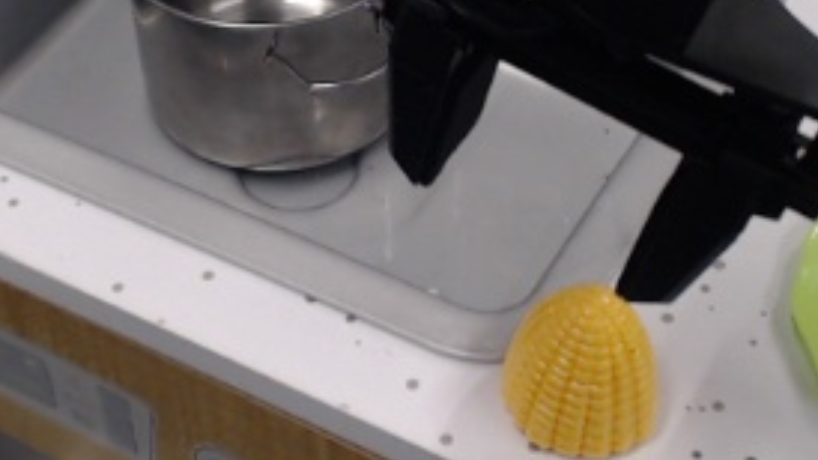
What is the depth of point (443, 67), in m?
0.358
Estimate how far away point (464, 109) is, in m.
0.393
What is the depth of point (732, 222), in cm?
34.7
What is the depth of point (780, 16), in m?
0.347
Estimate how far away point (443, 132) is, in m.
0.383
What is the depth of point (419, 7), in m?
0.351
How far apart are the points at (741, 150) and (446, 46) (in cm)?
6.0
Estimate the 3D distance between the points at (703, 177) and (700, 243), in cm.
1.7
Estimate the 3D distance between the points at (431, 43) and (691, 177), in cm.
5.7
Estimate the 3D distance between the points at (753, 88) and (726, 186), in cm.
2.1
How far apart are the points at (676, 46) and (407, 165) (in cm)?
7.3
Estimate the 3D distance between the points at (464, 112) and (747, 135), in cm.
7.4
